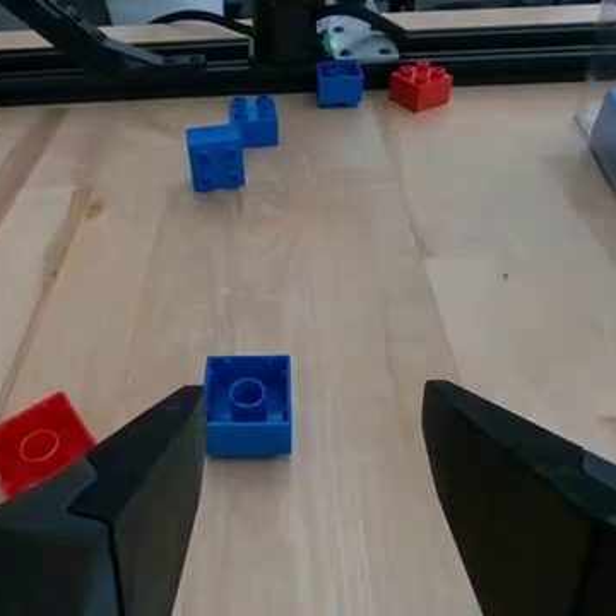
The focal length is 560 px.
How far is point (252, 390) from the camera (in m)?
0.205
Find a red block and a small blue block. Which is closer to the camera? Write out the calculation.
Red block: at (40, 442), depth ≈ 19.1 cm
Small blue block: at (339, 88), depth ≈ 40.5 cm
Comparison: 19.1 < 40.5
Answer: red block
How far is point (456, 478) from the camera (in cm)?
9.2
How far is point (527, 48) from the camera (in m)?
0.438
